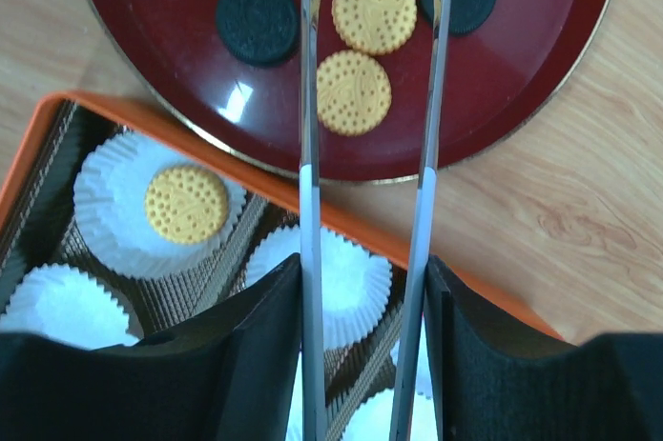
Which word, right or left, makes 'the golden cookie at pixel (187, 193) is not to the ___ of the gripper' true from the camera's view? Right.
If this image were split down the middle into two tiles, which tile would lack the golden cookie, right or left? Right.
